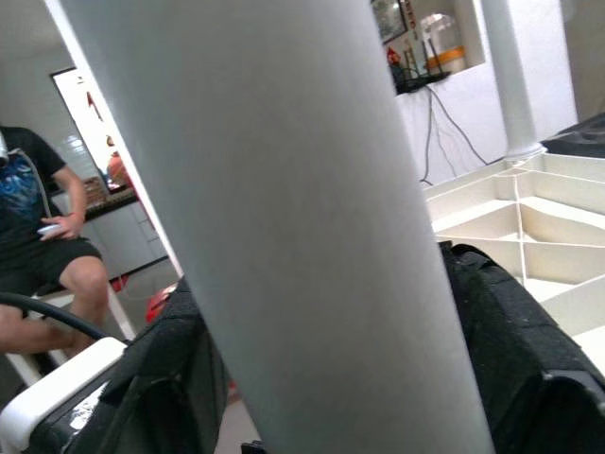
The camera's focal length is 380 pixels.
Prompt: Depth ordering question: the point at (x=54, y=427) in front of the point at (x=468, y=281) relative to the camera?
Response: no

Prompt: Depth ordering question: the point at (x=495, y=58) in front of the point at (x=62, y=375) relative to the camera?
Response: no

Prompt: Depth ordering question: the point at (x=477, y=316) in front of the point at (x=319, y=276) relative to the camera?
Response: no

